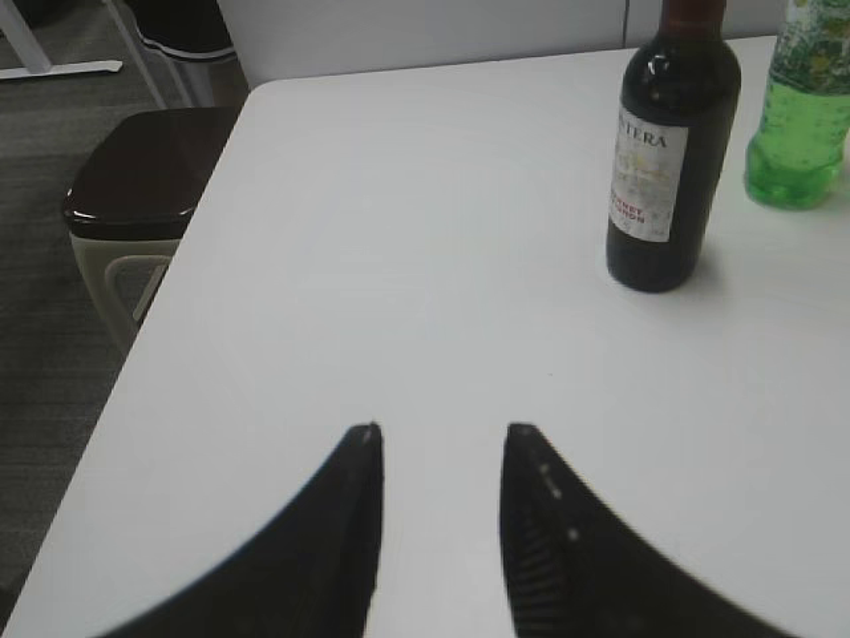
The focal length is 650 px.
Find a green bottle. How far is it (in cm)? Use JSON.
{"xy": [794, 153], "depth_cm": 46.4}
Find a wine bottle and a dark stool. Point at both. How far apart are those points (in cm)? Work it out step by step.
Wine bottle: pixel (683, 76), depth ≈ 34.9 cm
Dark stool: pixel (130, 200), depth ≈ 95.7 cm
Offset across the image ≈ 57.0 cm
Depth offset = 95.7 − 34.9 = 60.8 cm
Total distance = √(offset across the image² + depth offset²) = √(57.0² + 60.8²) = 83.3 cm
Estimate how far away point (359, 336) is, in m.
0.462
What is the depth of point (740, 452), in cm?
37.4
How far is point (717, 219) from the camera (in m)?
0.500
